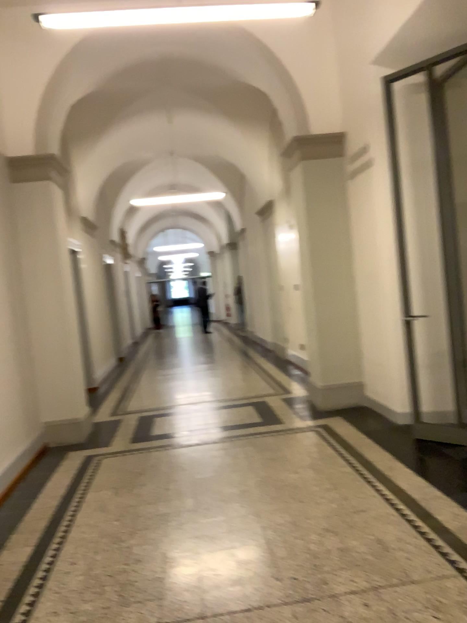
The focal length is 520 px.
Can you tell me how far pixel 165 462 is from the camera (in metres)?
4.60

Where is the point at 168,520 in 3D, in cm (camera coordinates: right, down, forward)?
(-43, 136, 339)

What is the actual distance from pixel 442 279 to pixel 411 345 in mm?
646

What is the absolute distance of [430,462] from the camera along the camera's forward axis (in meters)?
3.94

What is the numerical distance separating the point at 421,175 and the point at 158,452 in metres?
3.48

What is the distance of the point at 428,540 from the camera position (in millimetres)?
2828

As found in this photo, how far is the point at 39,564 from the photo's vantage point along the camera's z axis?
9.77ft

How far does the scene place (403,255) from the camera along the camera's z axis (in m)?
4.53

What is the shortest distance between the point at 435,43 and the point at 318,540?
3667mm

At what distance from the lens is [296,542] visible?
2.93 metres

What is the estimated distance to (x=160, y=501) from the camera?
3.73m

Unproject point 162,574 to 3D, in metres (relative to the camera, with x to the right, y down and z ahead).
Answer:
(-0.37, 1.38, 2.74)

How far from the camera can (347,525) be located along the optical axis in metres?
3.07

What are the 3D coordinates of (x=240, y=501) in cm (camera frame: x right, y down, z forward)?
(4, 131, 359)

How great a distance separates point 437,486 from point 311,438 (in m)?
1.52

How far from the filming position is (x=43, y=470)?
4633 mm
